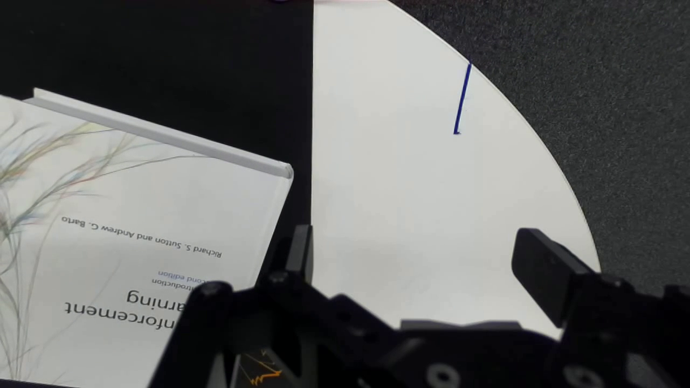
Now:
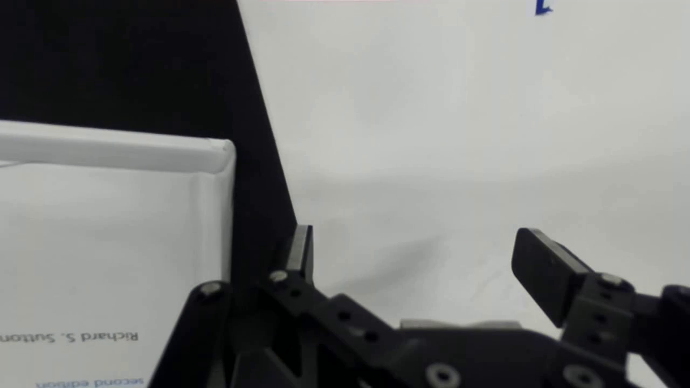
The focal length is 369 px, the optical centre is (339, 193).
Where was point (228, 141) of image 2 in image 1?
[289, 164]
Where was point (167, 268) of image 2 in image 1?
[250, 220]
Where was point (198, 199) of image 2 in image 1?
[275, 189]
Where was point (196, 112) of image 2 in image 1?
[277, 146]
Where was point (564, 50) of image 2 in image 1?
[466, 153]
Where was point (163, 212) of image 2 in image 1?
[258, 191]
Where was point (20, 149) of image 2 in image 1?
[199, 149]
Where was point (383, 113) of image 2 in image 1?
[370, 166]
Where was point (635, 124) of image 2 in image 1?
[504, 199]
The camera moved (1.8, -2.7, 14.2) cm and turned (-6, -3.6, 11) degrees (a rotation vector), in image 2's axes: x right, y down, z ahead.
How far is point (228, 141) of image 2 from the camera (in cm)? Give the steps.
Match in image 1: (289, 164)
Lens distortion: small
Corrected for the turn = (289, 164) rotated by (6, 3.6, -11) degrees = (304, 133)
Disparity in x = 304 - 228 = 76 px
Pixels from centre = 304 - 339 = -35 px
Depth = (focal length * move right - pixels from centre * move ahead) / disparity = (369 * 1.8 - (-35) * 14.2) / 76 = (664.2 - (-497)) / 76 = 1161.2 / 76 = 15.3 cm
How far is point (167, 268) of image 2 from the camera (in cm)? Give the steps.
Match in image 1: (250, 220)
Lens distortion: small
Corrected for the turn = (250, 220) rotated by (6, 3.6, -11) degrees = (277, 195)
Disparity in x = 277 - 167 = 110 px
Pixels from centre = 277 - 339 = -62 px
Depth = (focal length * move right - pixels from centre * move ahead) / disparity = (369 * 1.8 - (-62) * 14.2) / 110 = (664.2 - (-880.4)) / 110 = 1544.6 / 110 = 14.0 cm
